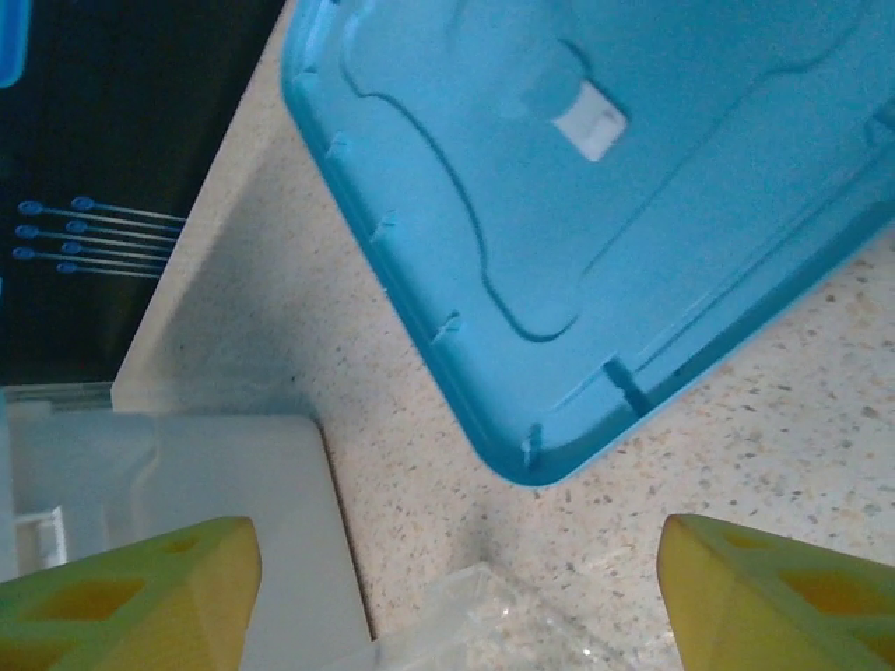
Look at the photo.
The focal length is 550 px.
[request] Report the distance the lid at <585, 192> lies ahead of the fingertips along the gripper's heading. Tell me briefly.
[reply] Around 14.2 cm to go.
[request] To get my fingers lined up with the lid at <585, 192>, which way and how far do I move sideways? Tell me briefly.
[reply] 4.9 cm right, approximately.
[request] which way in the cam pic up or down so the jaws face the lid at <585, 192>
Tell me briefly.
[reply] Go up to aim at the lid at <585, 192>.
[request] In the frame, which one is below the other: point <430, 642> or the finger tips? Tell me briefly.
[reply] Point <430, 642> appears below the finger tips in the frame.
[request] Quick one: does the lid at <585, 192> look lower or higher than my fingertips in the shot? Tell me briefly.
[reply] In the shot, the lid at <585, 192> appears higher than the fingertips.
